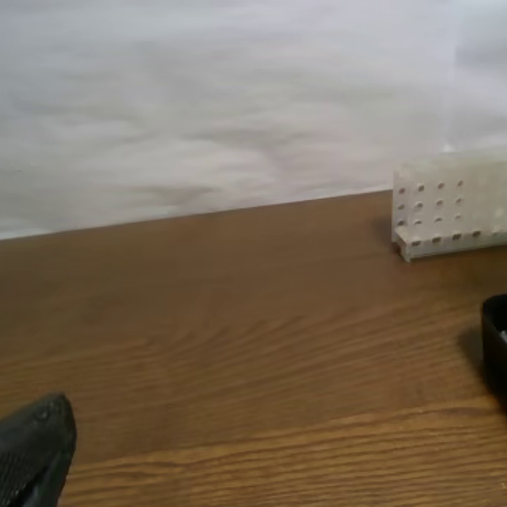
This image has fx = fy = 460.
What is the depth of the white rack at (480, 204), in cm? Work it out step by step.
Actual size ≈ 10.0 cm
Opposite edges: (474, 152), (487, 246)
Size in pixels = sqrt((487 - 474)^2 + (246 - 152)^2) = 95 px
Depth = focal length * actual size / size in pixels = 460 * 10.0 / 95 = 48.4 cm
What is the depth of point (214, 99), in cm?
55.9
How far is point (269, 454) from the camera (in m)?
0.288
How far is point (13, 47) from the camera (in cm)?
50.3
